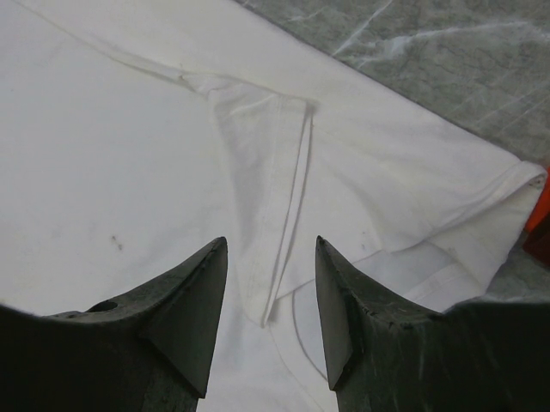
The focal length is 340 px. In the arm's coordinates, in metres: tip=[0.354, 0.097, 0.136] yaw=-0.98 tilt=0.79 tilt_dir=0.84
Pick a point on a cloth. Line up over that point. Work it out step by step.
Cloth: at (168, 124)
Where the gripper would land: (315, 210)
Error right in the picture ~ -0.126 m
Error up in the picture ~ 0.070 m
Picture right, in the arm's axes = (cos(yaw), sin(yaw)) = (cos(-0.98), sin(-0.98)) = (0.557, -0.830)
Picture up, in the arm's axes = (-sin(yaw), cos(yaw)) = (0.830, 0.557)
Move = error right * picture right + error up * picture up = -0.126 * (0.557, -0.830) + 0.070 * (0.830, 0.557) = (-0.012, 0.144) m
Goal = tip + move = (0.354, 0.097) + (-0.012, 0.144) = (0.342, 0.241) m
Distance to move = sqrt((-0.012)**2 + 0.144**2) = 0.144 m
Lined up to begin with (within 0.02 m)? 0.144 >= 0.02, so no
